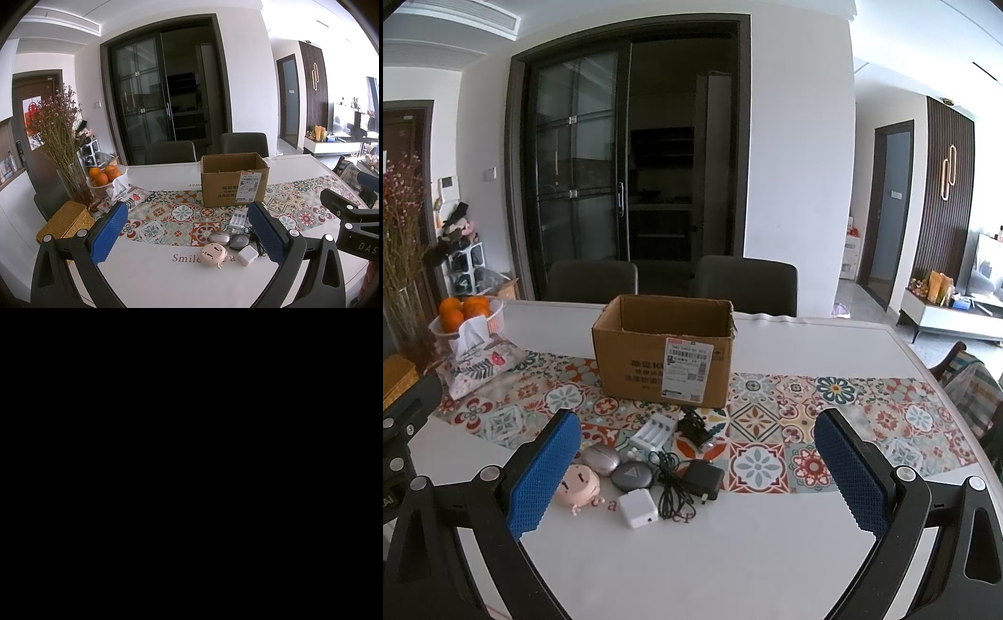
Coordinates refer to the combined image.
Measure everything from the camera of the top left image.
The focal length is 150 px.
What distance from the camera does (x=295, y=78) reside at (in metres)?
2.329

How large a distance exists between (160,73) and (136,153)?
1164 mm

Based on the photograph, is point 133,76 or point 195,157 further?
point 133,76

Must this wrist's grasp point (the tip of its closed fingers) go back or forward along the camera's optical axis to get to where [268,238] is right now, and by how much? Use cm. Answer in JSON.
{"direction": "back", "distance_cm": 5.9}

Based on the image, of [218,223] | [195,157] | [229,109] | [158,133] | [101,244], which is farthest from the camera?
[158,133]

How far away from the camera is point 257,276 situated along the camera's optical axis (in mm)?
251

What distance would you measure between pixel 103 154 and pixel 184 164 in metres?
1.466

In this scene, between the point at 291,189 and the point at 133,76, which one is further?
the point at 133,76

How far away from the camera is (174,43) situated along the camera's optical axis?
1924 millimetres

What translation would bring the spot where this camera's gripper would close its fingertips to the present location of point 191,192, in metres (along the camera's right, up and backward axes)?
(0.013, -0.104, -0.507)

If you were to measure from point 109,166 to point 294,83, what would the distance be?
13.272 feet

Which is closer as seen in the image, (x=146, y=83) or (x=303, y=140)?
(x=146, y=83)

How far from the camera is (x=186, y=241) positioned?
0.404 metres

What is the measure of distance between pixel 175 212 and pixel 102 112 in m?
1.863

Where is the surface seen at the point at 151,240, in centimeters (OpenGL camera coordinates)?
(-11.8, -25.7, -41.6)

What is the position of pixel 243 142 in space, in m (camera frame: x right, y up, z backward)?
(0.413, 0.137, -1.020)

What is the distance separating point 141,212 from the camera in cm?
55.0

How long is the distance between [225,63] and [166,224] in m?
1.617

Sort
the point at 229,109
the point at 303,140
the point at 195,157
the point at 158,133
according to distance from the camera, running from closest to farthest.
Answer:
the point at 195,157 → the point at 229,109 → the point at 158,133 → the point at 303,140

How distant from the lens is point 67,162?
0.460 metres

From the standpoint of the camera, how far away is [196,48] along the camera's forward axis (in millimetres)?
1457

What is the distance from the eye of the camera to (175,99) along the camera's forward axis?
120.21 inches

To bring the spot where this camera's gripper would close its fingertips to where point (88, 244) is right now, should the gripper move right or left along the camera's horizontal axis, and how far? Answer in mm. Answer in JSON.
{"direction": "left", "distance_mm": 56}

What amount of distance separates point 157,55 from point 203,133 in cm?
215.5

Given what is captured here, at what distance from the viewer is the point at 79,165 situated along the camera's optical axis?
53.0 centimetres

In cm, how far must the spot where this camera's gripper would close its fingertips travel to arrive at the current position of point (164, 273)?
32.4

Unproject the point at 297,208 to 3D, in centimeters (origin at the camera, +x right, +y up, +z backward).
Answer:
(41.7, -18.2, -41.8)
